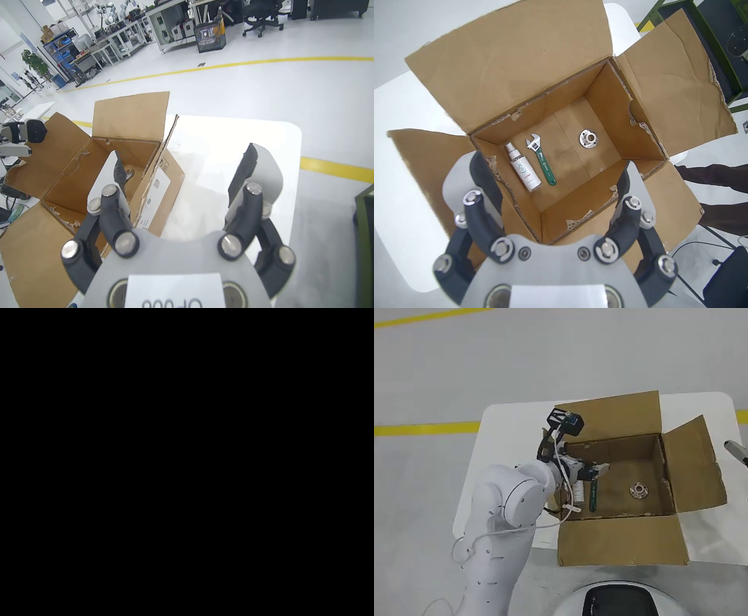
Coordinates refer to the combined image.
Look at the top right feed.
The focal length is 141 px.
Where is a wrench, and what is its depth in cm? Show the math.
Position in the image: (541, 164)
Edge pixels: (532, 139), (549, 184)
Size in the image = √((549 - 532)² + (184 - 139)²) = 48 px
True size ≈ 13.2 cm
Depth = focal length × true size / size in the image = 141 × 13.2 / 48 = 38.8 cm
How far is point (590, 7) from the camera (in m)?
0.217
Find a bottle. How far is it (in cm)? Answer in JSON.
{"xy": [523, 171], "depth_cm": 35.6}
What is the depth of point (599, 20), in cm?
23.1
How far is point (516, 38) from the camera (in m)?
0.194
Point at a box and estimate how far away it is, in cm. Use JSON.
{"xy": [608, 96], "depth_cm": 33.2}
